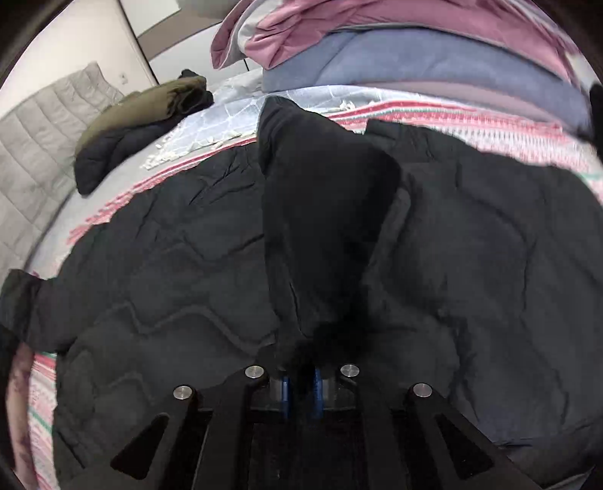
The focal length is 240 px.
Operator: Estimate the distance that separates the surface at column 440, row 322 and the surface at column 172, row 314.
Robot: The distance is about 19.0 cm.
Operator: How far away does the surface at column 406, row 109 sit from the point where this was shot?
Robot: About 29.4 cm.
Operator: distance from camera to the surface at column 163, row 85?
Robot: Somewhere near 54.4 cm.
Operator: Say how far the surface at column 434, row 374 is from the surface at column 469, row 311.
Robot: Best guess: 4.4 cm.
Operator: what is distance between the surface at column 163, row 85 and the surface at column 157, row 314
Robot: Just about 78.2 cm.
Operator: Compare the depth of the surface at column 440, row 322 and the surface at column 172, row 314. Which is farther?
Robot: The surface at column 172, row 314 is further.
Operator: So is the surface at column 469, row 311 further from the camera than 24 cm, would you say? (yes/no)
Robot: no
